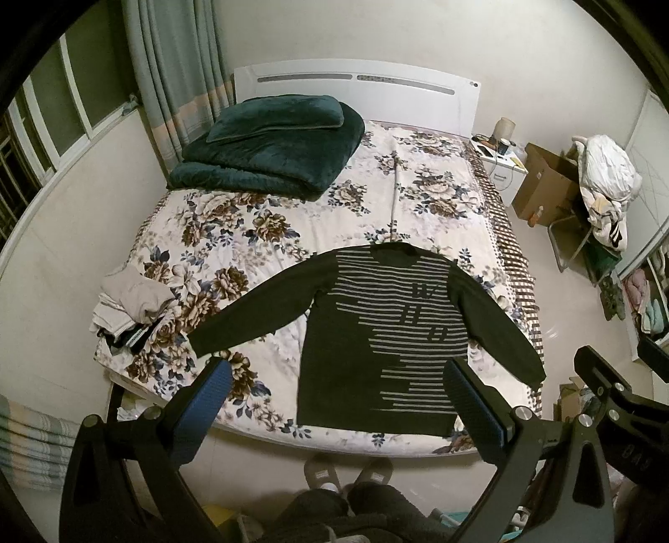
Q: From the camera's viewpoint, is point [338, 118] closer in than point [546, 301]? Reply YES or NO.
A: YES
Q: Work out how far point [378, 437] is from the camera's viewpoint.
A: 58.7 centimeters
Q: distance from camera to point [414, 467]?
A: 85.9 centimeters
